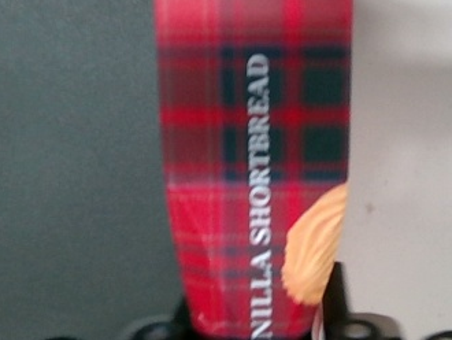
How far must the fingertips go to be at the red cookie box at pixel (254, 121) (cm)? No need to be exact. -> 8 centimetres
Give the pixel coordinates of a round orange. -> I don't see any round orange in this image.
